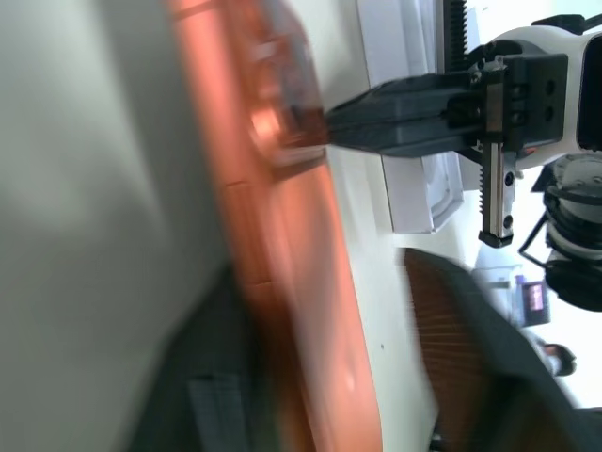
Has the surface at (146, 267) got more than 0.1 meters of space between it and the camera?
no

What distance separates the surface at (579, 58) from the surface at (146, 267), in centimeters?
16.9 centimeters

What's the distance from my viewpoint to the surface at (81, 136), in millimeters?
72 millimeters

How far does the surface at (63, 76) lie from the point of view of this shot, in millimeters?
70 millimeters

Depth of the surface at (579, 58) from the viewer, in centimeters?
14.0 centimeters

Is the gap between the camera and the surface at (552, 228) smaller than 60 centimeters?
yes

